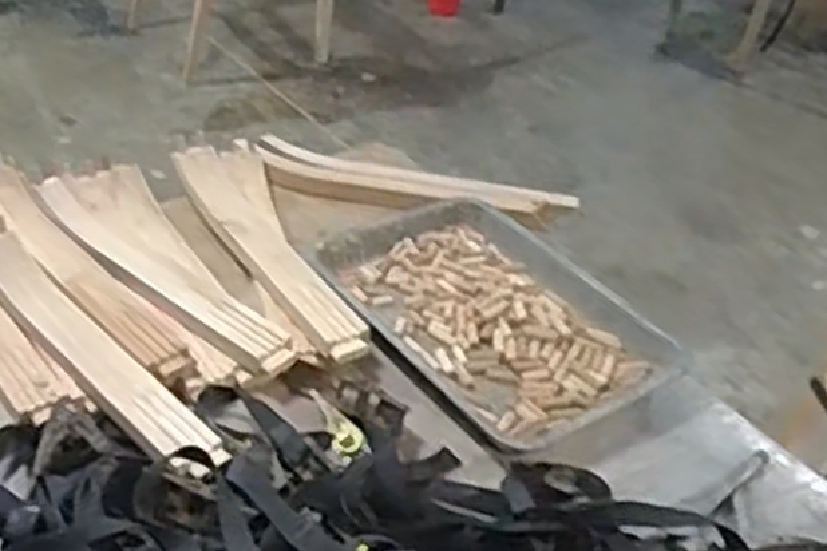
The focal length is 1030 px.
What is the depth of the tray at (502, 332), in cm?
123.3
